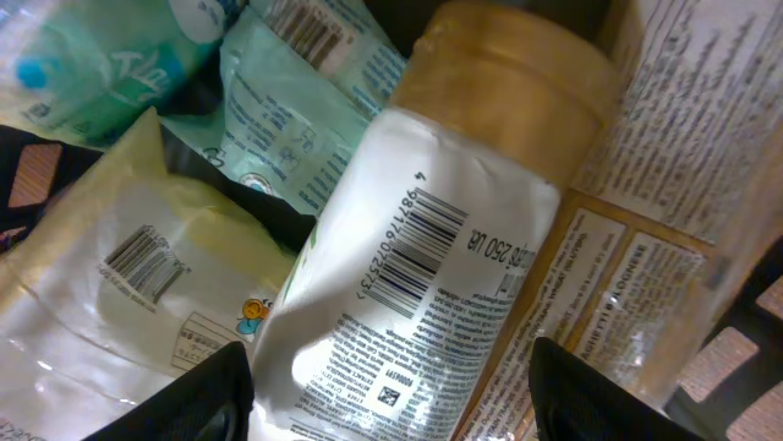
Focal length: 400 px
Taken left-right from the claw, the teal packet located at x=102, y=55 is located 0.075 meters left.
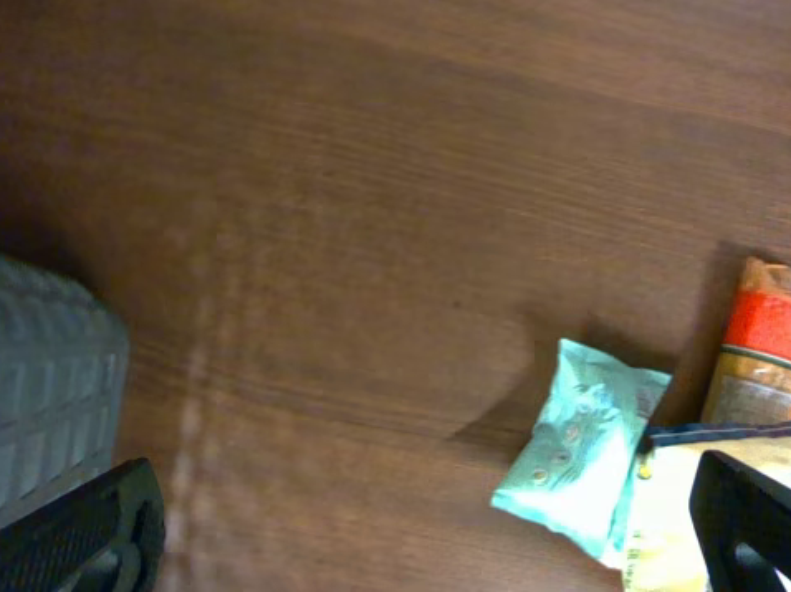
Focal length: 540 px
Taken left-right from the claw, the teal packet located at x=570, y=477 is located 0.086 meters right.
